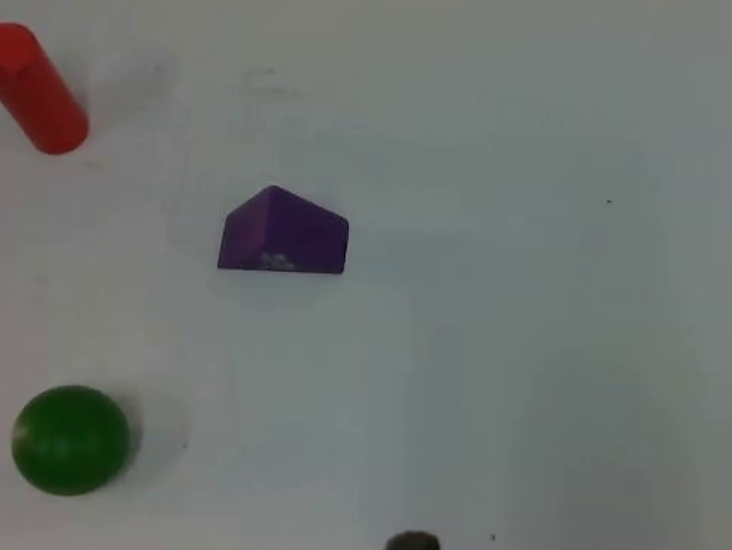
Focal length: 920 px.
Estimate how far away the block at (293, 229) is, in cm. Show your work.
Physical size ≈ 5.7 cm
Edges: (225, 226), (347, 232)
Size in the image = √((347 - 225)² + (232 - 226)²) = 122 px
Distance from the camera = focal length · physical size / size in the image = 920 · 5.7 / 122 = 43.0 cm
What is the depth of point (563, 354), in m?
0.412
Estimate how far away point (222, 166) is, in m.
0.454
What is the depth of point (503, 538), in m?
0.380
